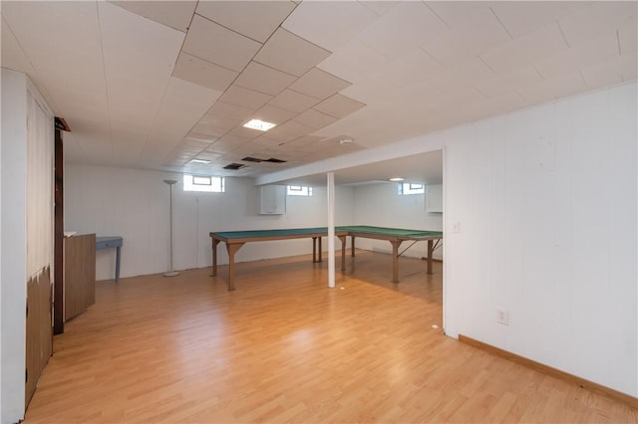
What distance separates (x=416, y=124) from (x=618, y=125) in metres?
1.42

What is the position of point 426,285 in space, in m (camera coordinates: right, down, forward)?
(1.93, 1.32, 4.70)

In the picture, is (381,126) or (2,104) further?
(381,126)

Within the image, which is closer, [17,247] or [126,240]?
[17,247]

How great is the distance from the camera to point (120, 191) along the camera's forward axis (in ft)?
17.8

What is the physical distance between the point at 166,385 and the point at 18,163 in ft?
5.98

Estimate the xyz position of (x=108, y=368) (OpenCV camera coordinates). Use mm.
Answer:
(-1782, 1327, 2205)

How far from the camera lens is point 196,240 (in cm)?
632

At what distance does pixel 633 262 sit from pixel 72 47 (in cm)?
371

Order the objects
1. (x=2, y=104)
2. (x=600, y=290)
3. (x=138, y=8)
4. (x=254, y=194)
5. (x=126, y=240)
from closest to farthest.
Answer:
(x=138, y=8), (x=2, y=104), (x=600, y=290), (x=126, y=240), (x=254, y=194)

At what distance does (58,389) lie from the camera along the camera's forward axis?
194cm

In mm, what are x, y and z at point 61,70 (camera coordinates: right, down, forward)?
(-1636, -902, 1656)

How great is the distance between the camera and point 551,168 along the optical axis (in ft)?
6.98

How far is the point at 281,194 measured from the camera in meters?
7.38

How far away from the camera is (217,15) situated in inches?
46.5

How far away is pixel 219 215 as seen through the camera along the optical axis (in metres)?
6.67

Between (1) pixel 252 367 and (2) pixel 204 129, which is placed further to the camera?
(2) pixel 204 129

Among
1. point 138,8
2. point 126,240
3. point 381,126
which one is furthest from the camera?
point 126,240

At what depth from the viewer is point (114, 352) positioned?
2.47 meters

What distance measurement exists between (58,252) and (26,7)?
244 centimetres

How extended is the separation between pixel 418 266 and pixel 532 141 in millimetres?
4501

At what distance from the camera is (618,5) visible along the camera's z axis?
1.12m

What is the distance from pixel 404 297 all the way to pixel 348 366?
2.11 metres
